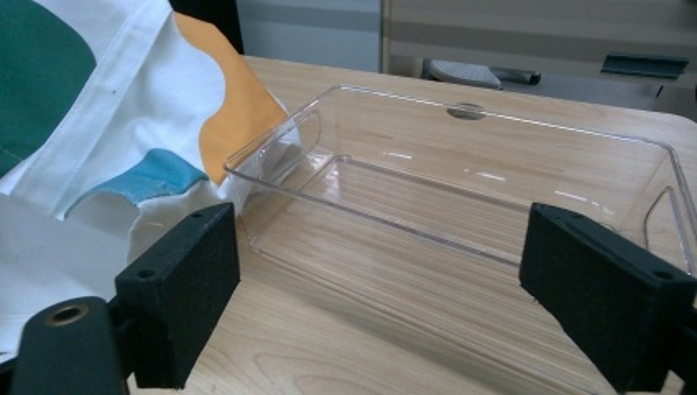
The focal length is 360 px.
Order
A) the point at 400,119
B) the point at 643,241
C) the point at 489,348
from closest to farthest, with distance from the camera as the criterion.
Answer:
the point at 489,348
the point at 643,241
the point at 400,119

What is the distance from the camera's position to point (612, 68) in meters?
1.22

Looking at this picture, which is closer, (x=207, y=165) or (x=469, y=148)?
(x=207, y=165)

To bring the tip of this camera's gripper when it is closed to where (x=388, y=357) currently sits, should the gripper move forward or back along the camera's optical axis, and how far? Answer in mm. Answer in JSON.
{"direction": "forward", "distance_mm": 95}

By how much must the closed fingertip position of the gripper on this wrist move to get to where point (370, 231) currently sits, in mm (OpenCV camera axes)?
(10, 21, 178)

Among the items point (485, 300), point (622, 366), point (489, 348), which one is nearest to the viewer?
point (622, 366)

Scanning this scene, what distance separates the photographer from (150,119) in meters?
0.27

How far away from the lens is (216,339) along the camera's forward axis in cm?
22.0

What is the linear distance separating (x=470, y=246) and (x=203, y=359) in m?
0.20

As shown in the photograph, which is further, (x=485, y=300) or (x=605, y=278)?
(x=485, y=300)

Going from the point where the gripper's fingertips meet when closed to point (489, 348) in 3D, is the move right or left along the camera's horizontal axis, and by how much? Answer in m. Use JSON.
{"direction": "right", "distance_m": 0.074}

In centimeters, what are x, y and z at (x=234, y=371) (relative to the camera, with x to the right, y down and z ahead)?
(-6.5, 10.0, 20.4)

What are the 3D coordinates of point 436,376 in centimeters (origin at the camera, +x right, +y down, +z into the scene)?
(4.9, 10.0, 19.8)

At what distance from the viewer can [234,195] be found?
244mm

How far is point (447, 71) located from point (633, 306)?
204.2 centimetres

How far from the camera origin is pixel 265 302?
24.1 cm

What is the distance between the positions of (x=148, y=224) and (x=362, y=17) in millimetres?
1487

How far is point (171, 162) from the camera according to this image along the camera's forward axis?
222 mm

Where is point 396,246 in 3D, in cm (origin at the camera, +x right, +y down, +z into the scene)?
(3.8, 3.8, 27.7)

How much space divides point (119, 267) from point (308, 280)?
122 millimetres

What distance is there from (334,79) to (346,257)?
36.8cm

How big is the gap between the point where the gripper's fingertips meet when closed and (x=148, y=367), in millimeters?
70

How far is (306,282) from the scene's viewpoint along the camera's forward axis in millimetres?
252

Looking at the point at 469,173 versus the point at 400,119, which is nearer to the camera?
the point at 469,173

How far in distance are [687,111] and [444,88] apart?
135.4 centimetres

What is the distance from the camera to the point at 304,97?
0.51 meters

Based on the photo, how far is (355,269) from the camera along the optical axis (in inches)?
10.24
